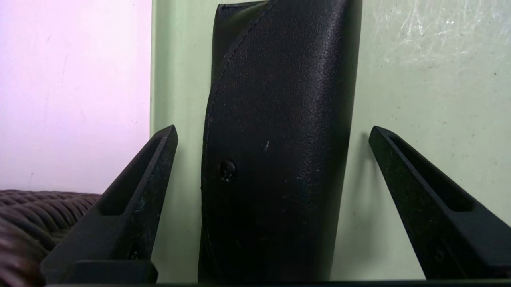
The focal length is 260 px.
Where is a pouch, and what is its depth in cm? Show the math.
Location: (276, 140)
Opposite edges: (203, 133), (348, 147)
Span in the image = √((348 − 203)² + (147 − 133)²) = 146 px
Actual span ≈ 6.8 cm
Depth = focal length × actual span ÷ span in the image = 260 × 6.8 ÷ 146 = 12.1 cm
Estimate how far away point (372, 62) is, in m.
0.128
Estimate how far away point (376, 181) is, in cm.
13.3
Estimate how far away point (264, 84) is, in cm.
11.1
